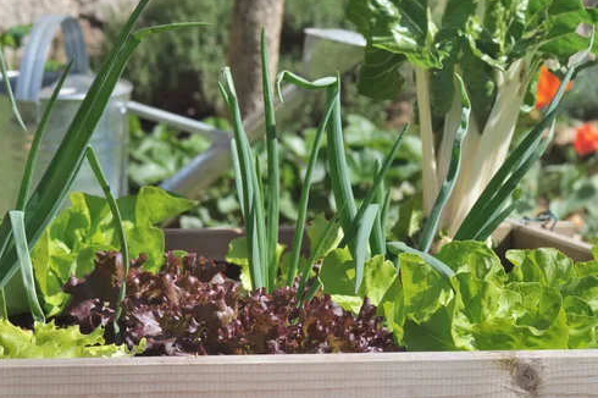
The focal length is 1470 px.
**Question:** Give an estimate of the overall length of the white chard stem at column 491, row 143. I need it in m. Roughly is fine. Number only.
**Answer:** 0.2

**Question:** Seen from the camera, which is farther off, the galvanized watering can or the plant stem at column 426, row 141?
**Answer:** galvanized watering can

**Question:** Distance of the galvanized watering can at column 32, row 103 relative to the white chard stem at column 491, row 143? I need it in m. Roughly is fine. Number only.
**Answer:** 0.7

